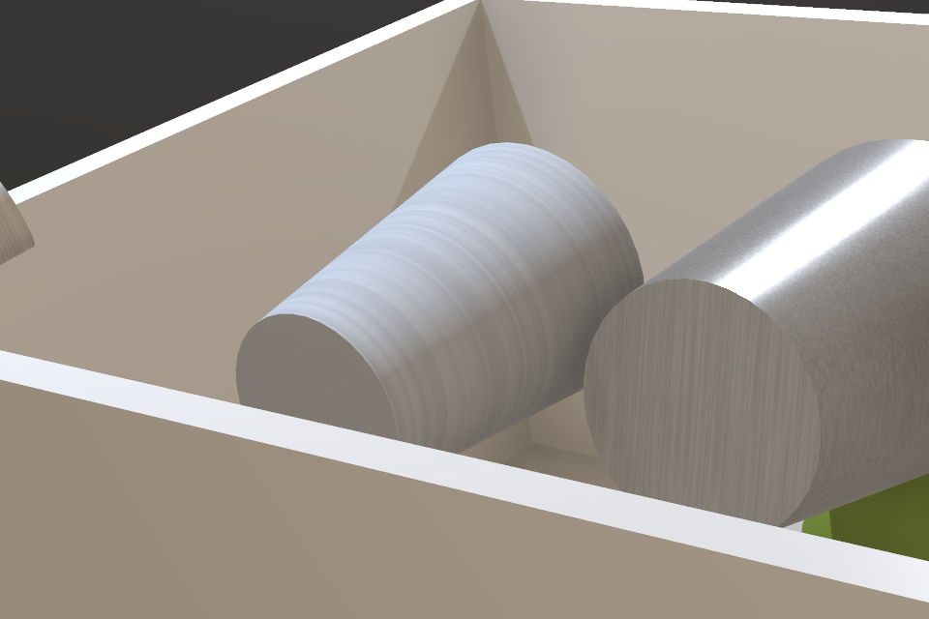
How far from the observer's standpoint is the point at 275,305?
0.611 metres

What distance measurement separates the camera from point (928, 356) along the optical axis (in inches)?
17.74

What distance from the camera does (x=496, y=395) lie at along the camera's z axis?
0.444 metres

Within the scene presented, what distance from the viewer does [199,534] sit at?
1.297ft

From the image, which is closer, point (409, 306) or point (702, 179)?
point (409, 306)

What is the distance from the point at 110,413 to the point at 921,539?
22.7cm

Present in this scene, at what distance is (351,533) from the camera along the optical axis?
0.368 m

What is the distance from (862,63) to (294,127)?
17.1 cm

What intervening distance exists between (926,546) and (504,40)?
242 mm

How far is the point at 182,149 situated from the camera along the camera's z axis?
1.869ft

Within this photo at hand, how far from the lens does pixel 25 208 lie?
1.726ft

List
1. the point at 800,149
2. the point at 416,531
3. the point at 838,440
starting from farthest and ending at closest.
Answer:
the point at 800,149
the point at 838,440
the point at 416,531

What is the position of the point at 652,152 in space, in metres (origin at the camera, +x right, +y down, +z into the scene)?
(0.061, -0.051, 0.655)

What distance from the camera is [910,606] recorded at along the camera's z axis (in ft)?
0.980

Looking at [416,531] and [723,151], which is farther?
[723,151]

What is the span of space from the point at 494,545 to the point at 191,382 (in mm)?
255

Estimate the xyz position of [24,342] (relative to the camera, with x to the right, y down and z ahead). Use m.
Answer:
(-0.116, 0.009, 0.532)
